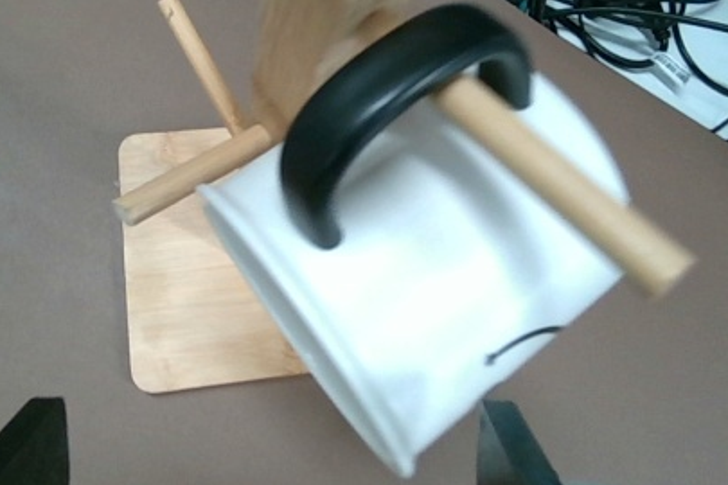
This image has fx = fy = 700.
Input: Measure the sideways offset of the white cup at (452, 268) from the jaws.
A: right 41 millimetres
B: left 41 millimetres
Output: A
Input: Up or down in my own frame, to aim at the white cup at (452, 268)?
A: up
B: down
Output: A
